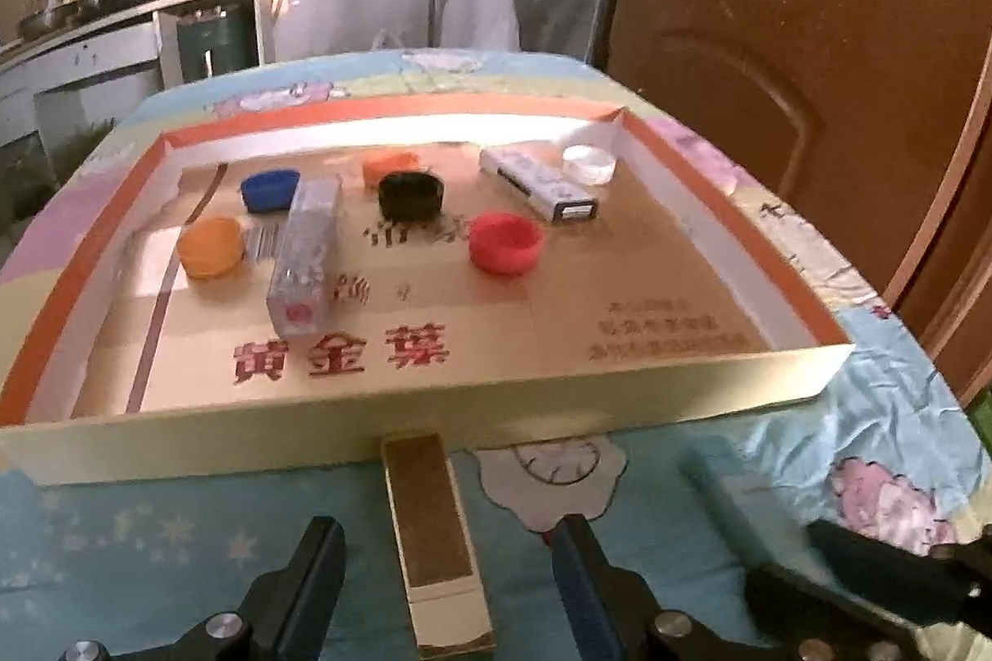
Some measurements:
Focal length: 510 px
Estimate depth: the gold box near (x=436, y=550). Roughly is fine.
~11 cm.
